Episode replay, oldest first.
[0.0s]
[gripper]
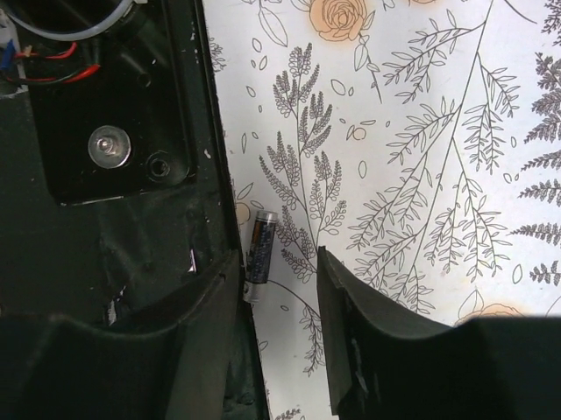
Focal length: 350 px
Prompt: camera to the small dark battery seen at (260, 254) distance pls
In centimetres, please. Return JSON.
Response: {"result_cm": 16.0}

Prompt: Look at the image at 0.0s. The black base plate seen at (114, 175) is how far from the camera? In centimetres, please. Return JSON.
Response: {"result_cm": 16.0}

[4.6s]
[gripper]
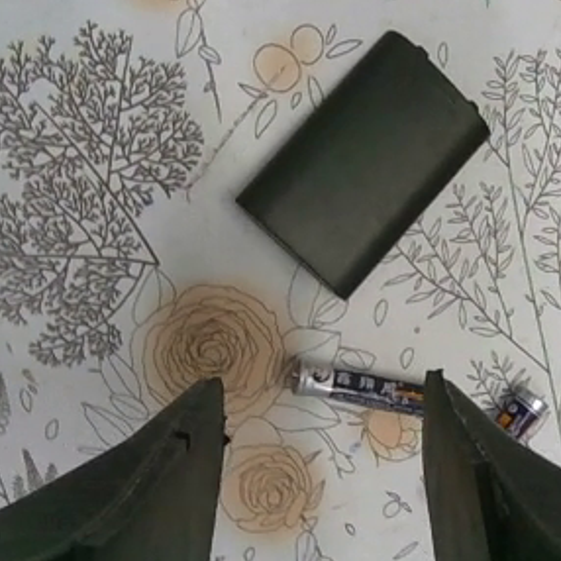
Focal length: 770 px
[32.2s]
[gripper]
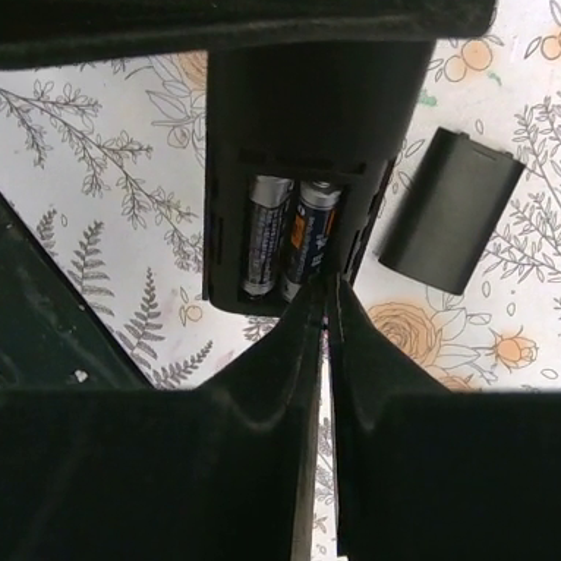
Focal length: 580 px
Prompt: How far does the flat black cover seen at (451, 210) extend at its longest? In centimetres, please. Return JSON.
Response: {"result_cm": 6.2}

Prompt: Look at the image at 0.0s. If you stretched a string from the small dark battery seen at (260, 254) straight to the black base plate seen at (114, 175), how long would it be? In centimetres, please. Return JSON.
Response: {"result_cm": 7.7}

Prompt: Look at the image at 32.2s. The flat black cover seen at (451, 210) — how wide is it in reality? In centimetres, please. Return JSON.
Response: {"result_cm": 4.0}

